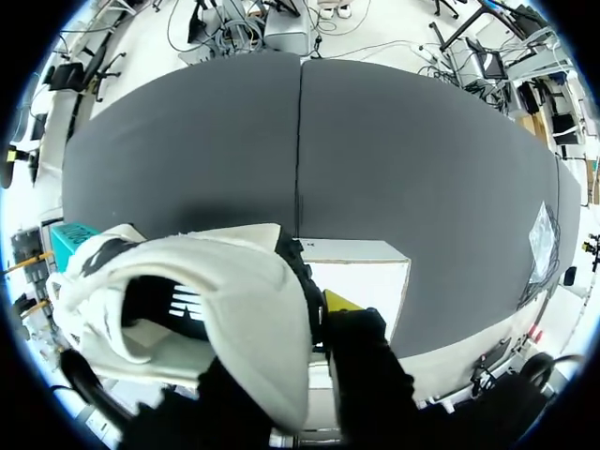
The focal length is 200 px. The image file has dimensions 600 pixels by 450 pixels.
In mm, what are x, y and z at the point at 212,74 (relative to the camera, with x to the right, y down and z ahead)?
(-194, -308, 298)

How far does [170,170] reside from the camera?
332mm

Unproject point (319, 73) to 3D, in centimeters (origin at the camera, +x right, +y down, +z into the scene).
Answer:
(2.8, -27.6, 29.6)

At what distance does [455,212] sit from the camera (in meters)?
0.327

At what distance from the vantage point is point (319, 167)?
325 millimetres

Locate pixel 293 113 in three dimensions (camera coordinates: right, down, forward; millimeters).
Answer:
(-18, -187, 311)

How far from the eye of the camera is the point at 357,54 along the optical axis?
0.286 meters

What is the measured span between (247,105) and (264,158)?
114 millimetres

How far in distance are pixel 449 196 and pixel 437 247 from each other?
0.108 metres

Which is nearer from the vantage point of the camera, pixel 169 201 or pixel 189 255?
pixel 189 255

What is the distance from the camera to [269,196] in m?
0.335

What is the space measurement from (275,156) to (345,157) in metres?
0.120

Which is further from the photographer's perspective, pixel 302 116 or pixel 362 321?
pixel 302 116

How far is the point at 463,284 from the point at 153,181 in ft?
2.518

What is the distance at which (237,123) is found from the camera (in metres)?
0.316

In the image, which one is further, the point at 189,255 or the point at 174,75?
the point at 174,75

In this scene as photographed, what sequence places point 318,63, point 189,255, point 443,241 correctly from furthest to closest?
point 443,241
point 318,63
point 189,255

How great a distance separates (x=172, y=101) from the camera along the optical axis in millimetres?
308

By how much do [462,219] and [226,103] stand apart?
1.775ft

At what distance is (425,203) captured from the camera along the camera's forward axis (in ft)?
1.074

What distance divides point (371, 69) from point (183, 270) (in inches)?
16.89

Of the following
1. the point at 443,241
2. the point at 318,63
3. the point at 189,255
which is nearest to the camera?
the point at 189,255

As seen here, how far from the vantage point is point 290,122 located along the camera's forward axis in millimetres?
314
